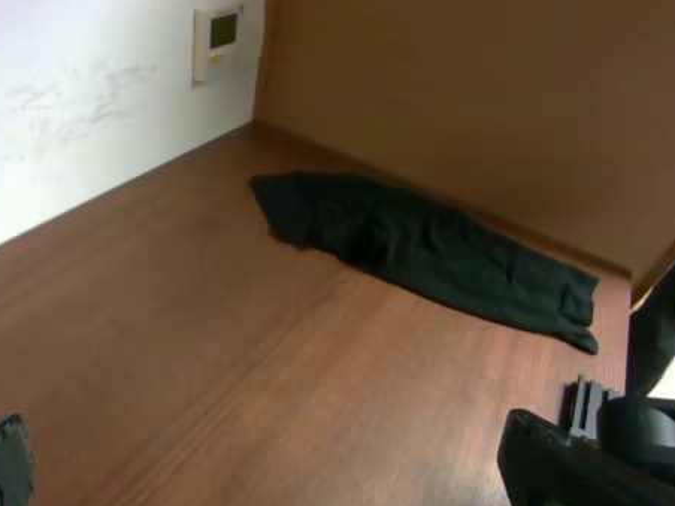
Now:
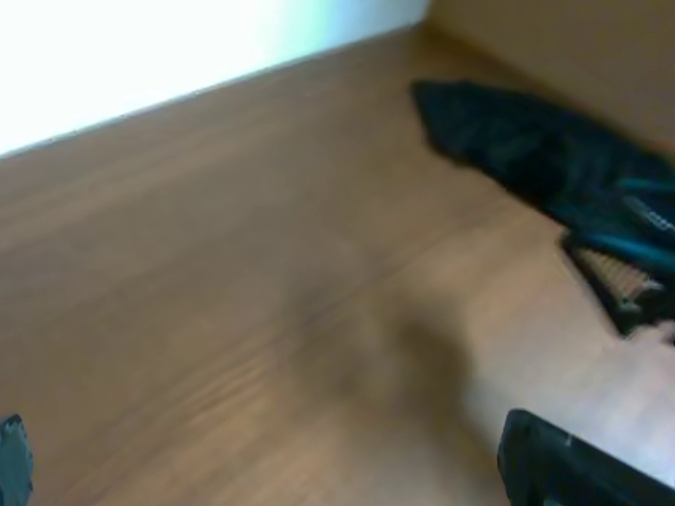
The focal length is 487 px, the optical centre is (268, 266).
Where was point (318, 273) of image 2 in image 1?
[189, 379]
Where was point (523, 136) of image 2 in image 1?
[349, 215]
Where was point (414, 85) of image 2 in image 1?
[252, 181]
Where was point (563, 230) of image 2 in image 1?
[397, 291]
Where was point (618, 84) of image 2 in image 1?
[416, 157]
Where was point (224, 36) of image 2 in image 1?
[67, 166]
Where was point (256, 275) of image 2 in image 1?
[129, 395]
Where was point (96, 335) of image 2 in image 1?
out of view
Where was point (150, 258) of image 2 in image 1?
[17, 402]
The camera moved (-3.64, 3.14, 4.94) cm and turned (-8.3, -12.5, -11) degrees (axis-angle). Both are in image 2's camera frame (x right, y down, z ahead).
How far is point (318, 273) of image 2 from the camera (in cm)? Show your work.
Match in image 1: (189, 379)
Lens distortion: small
With the camera's turn undone = (189, 379) rotated by (8.3, 12.5, 11) degrees = (283, 299)
Disparity in x = 283 - 318 = -35 px
Pixels from centre = 283 - 268 = 15 px
Depth = (focal length * move right - pixels from centre * move ahead) / disparity = (487 * (-3.64) - 15 * 4.94) / (-35) = (-1772.68 - 74.1) / (-35) = -1846.78 / (-35) = 52.8 cm
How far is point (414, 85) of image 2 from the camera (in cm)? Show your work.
Match in image 1: (252, 181)
Lens distortion: small
With the camera's turn undone = (252, 181) rotated by (8.3, 12.5, 11) degrees = (385, 112)
Disparity in x = 385 - 414 = -29 px
Pixels from centre = 385 - 268 = 117 px
Depth = (focal length * move right - pixels from centre * move ahead) / disparity = (487 * (-3.64) - 117 * 4.94) / (-29) = (-1772.68 - 577.98) / (-29) = -2350.66 / (-29) = 81.1 cm
